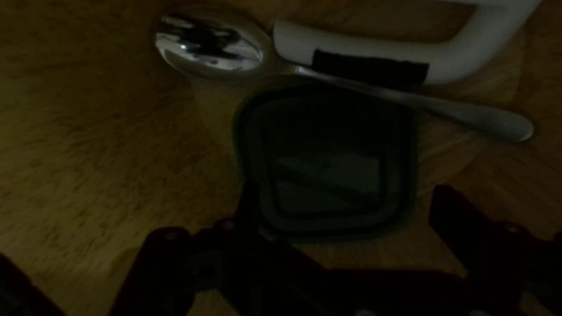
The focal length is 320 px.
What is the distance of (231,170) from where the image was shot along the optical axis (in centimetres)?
19.4

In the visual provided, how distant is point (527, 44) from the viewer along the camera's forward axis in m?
0.137

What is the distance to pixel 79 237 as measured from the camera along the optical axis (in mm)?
134

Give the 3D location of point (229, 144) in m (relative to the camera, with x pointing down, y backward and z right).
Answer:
(-0.009, -0.187, -0.031)

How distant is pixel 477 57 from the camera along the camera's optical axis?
130 mm

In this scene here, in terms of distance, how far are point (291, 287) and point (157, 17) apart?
131 millimetres

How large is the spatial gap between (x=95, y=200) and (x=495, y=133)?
18.4 centimetres

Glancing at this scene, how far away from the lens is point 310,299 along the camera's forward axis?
0.244 feet

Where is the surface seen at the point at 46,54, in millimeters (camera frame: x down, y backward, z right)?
(-37, -114, -84)

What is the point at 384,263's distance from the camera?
16.8 centimetres

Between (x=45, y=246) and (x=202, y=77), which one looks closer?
(x=45, y=246)

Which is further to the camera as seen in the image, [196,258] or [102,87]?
[102,87]

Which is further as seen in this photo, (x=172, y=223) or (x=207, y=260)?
(x=172, y=223)

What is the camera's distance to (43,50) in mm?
113

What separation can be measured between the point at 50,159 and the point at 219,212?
0.086 metres

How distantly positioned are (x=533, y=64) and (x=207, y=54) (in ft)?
0.470

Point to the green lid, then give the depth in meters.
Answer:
(325, 175), 0.172 meters

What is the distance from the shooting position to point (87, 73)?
0.130m

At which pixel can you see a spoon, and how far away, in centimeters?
[351, 83], 14.9 centimeters
